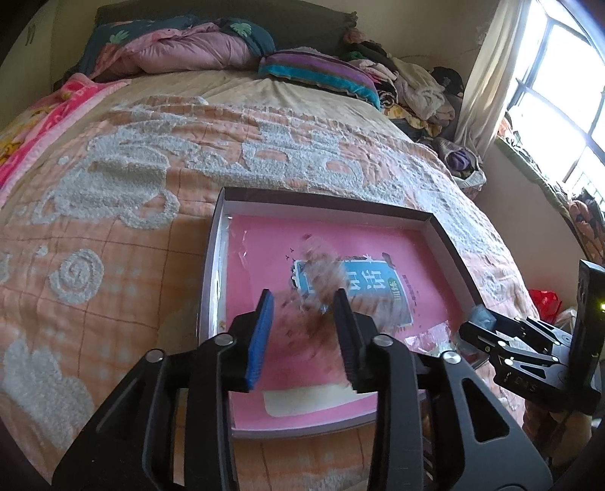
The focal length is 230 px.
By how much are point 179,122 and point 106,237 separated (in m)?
0.289

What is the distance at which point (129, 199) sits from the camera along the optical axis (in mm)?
228

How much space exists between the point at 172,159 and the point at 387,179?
1.283ft

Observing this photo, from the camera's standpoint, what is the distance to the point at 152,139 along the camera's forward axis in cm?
32.0

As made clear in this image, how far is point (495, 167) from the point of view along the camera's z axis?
4.016ft

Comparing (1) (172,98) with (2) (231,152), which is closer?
(2) (231,152)

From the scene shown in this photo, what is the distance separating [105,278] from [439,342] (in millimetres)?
352

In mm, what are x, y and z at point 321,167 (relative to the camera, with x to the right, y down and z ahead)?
(34, -128, 390)

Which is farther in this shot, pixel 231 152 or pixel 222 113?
pixel 222 113

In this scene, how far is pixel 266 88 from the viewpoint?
716 millimetres

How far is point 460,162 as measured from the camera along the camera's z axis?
3.903ft

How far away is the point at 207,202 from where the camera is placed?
26.1cm

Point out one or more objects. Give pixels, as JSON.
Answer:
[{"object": "blurred hair bow", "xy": [318, 264]}]

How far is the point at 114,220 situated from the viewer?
202 mm

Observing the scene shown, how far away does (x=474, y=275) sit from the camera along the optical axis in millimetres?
308

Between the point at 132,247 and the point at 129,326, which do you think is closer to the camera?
the point at 129,326

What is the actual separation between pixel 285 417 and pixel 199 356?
0.119 metres

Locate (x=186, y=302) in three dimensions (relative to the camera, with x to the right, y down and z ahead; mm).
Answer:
(-98, 53, 177)
